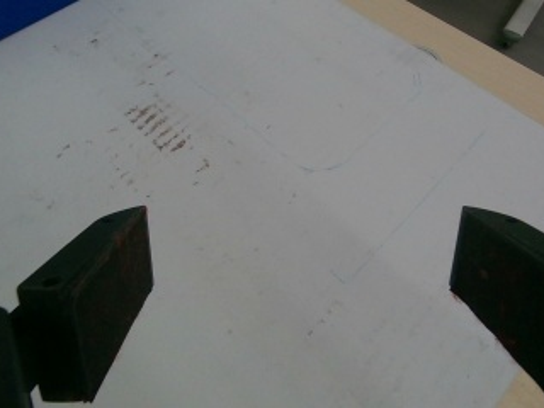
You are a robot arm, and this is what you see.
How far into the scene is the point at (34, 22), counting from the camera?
Roughly 0.386 metres from the viewpoint.
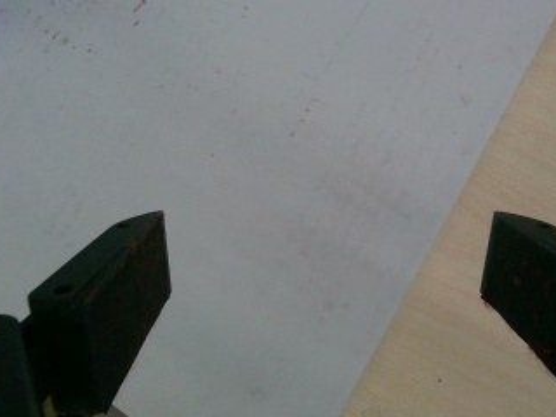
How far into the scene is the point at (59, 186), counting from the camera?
Roughly 0.289 metres from the viewpoint.
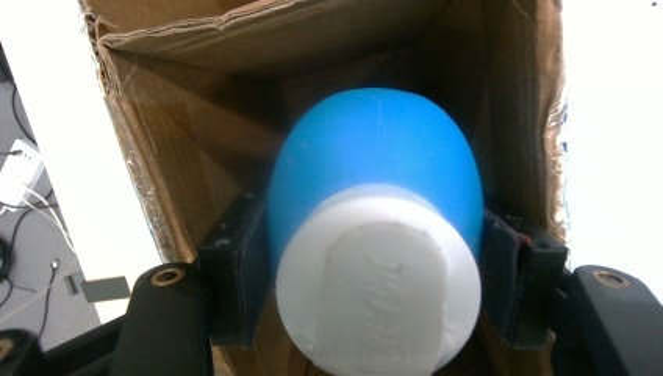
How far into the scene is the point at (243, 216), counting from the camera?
Roughly 0.082 metres from the viewpoint.
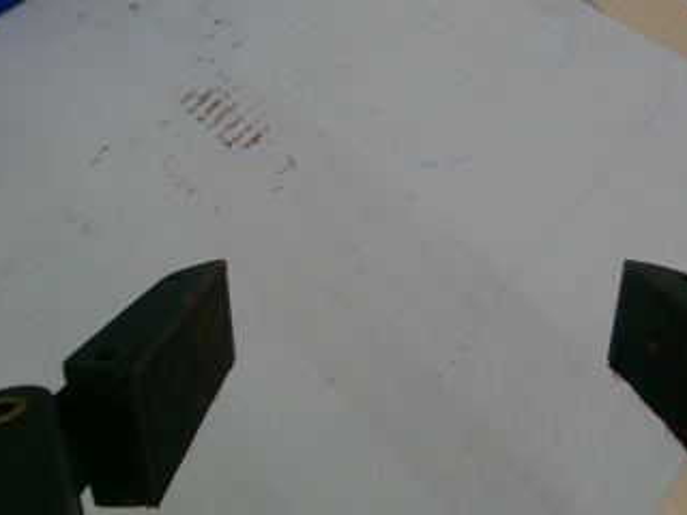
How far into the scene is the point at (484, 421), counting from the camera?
Roughly 0.224 metres from the viewpoint.
